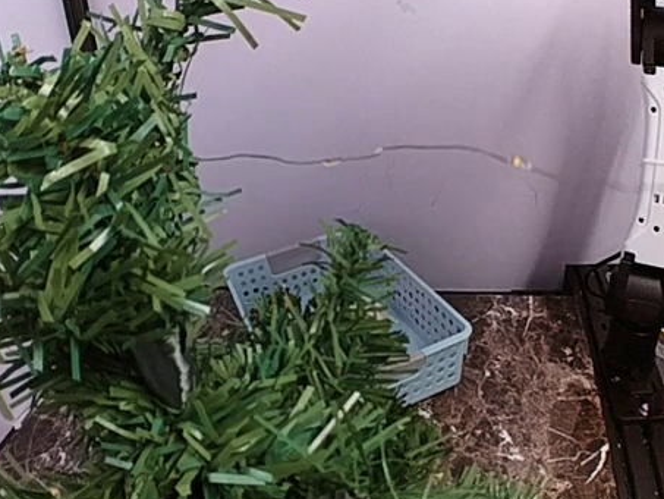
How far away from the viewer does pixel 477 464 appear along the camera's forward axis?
0.45 m

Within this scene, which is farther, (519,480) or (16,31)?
(16,31)

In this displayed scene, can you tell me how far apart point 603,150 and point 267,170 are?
0.50m

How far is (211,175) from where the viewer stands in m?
0.79

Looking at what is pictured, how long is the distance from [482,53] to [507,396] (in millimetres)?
427

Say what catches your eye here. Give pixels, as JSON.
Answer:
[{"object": "wire", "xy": [378, 151]}]

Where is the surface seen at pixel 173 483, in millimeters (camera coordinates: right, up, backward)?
(-39, -57, -110)

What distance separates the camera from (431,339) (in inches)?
22.78

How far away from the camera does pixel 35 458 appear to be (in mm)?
503

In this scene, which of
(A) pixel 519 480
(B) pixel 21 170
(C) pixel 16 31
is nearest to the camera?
(B) pixel 21 170

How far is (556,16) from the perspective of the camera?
1.820ft

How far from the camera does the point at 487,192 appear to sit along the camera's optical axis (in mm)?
701

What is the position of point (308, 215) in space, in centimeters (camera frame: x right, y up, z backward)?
(-3.7, 5.4, -78.7)

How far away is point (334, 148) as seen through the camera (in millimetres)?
721

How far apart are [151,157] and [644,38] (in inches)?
18.56

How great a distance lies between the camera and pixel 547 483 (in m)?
0.41

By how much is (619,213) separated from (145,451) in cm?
73.2

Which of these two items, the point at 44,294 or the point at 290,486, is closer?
the point at 44,294
